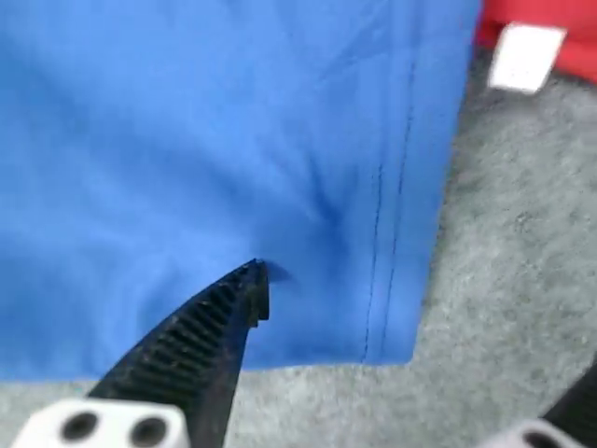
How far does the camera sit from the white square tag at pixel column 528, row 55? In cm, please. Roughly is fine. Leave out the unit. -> 11
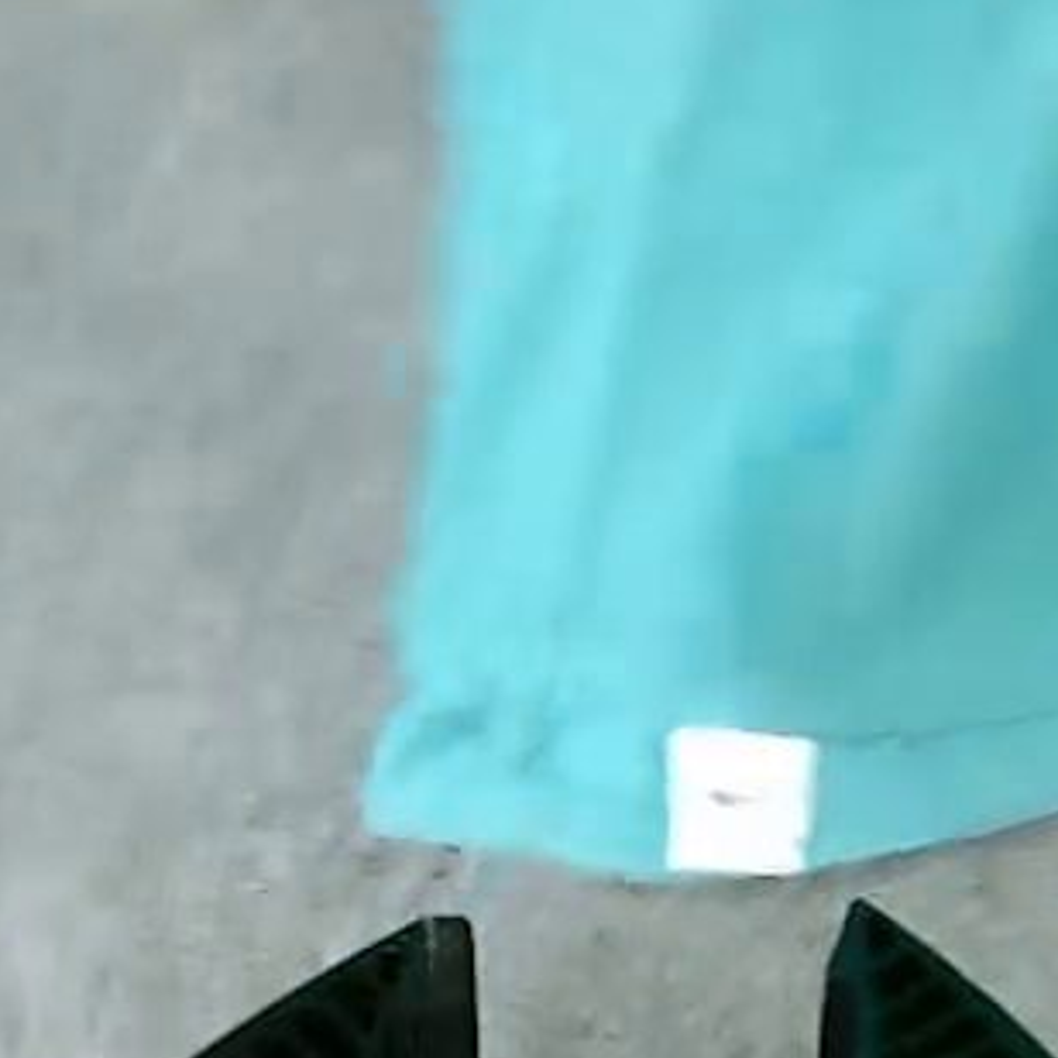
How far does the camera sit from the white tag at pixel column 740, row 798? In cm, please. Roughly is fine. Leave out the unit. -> 19
